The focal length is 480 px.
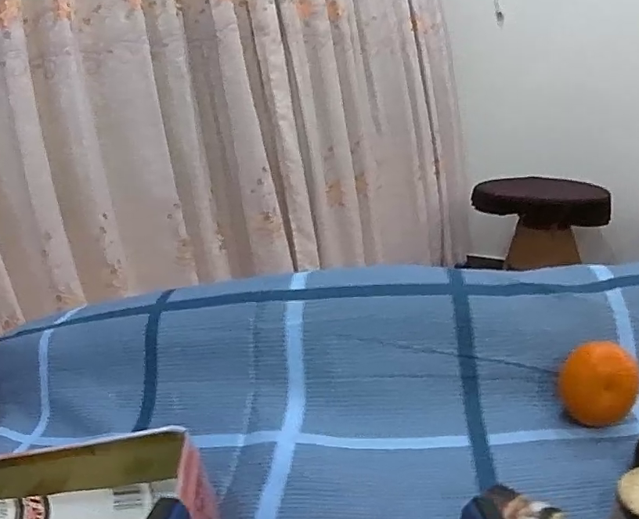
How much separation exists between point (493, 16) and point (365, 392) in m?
2.483

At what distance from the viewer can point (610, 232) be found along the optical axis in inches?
85.18

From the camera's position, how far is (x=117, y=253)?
111.4cm

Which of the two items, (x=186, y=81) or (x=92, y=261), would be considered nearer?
(x=92, y=261)

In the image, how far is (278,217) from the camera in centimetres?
141.0

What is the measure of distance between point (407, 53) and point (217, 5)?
3.521ft

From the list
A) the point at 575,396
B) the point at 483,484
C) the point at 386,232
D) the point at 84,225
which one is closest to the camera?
the point at 483,484

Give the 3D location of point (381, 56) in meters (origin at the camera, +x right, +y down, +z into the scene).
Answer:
(0.258, -0.893, 1.941)

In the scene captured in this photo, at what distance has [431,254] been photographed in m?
2.304

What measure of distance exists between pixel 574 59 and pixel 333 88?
4.261ft

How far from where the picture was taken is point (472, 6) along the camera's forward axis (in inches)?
85.96

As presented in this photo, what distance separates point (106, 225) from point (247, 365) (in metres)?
0.926

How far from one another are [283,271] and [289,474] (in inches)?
48.17

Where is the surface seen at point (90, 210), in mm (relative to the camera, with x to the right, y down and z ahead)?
(-534, -140, 1048)

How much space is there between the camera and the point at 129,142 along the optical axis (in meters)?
1.124

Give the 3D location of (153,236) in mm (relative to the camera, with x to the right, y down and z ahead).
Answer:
(-424, -73, 1192)

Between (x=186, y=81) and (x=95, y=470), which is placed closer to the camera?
(x=95, y=470)

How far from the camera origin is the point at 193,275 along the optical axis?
125.9cm

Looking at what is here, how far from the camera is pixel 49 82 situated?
3.106 ft

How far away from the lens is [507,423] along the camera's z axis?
0.242 metres

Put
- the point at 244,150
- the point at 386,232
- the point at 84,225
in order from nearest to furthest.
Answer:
1. the point at 84,225
2. the point at 244,150
3. the point at 386,232

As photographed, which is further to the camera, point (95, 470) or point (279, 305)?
point (279, 305)

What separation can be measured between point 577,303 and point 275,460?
8.19 inches
